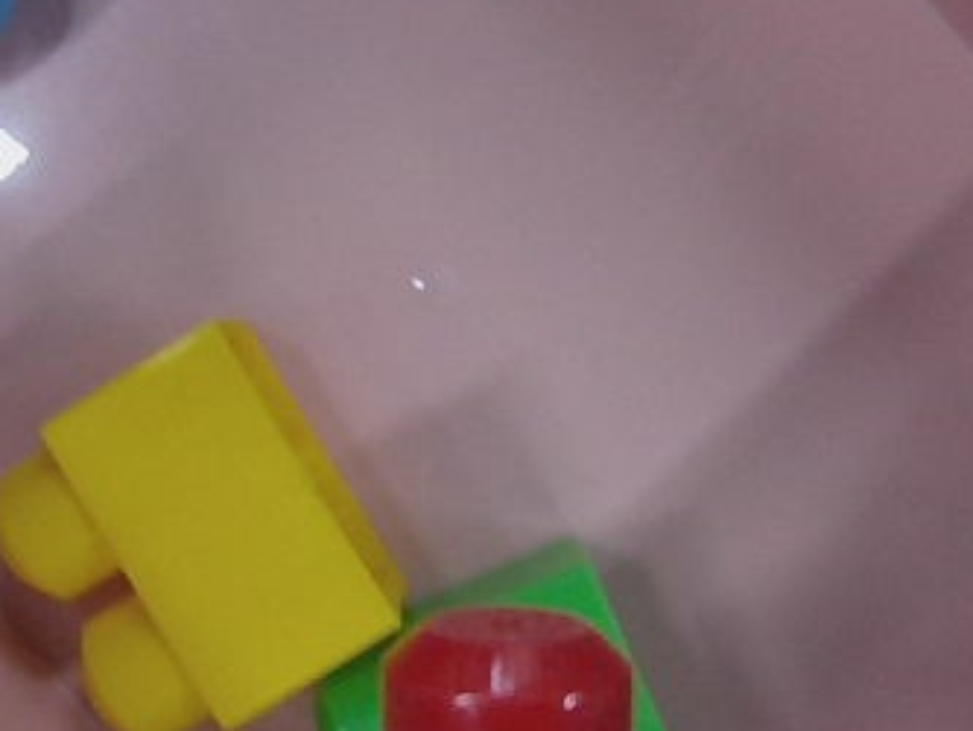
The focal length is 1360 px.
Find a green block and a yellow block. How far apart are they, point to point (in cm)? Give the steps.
Green block: at (556, 577), depth ≈ 24.3 cm
Yellow block: at (205, 486), depth ≈ 24.2 cm
Gap in the image plane ≈ 6.5 cm
Depth gap = 24.3 - 24.2 = 0.1 cm
Straight-line distance = √(gap in the image plane² + depth gap²) = √(6.5² + 0.1²) = 6.5 cm
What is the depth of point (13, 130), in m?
0.275
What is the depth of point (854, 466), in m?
0.271
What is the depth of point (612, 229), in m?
0.272
